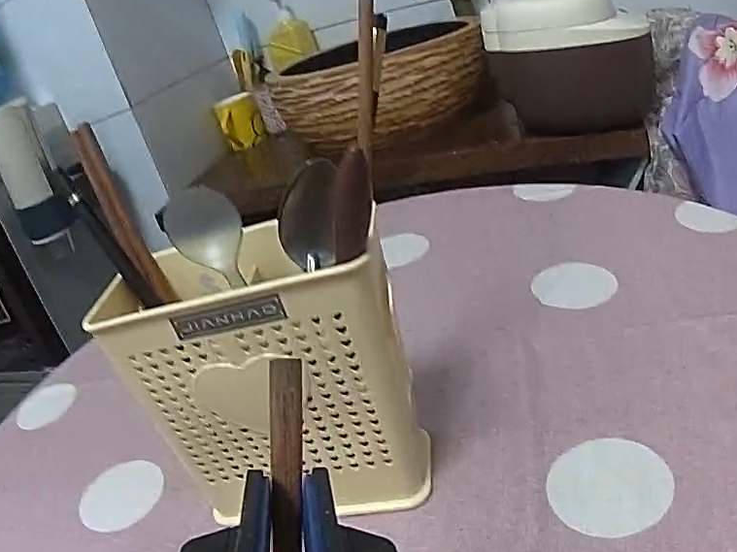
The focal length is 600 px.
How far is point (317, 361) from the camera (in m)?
0.27
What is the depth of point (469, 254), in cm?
52.9
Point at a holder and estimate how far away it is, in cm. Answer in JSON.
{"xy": [195, 359], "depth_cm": 28.0}
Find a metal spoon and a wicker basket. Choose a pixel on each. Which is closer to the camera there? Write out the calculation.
Metal spoon: at (200, 218), depth ≈ 28.0 cm
Wicker basket: at (432, 70), depth ≈ 78.0 cm
Depths: 28.0 < 78.0
Closer to the camera: metal spoon
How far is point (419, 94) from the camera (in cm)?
80.0
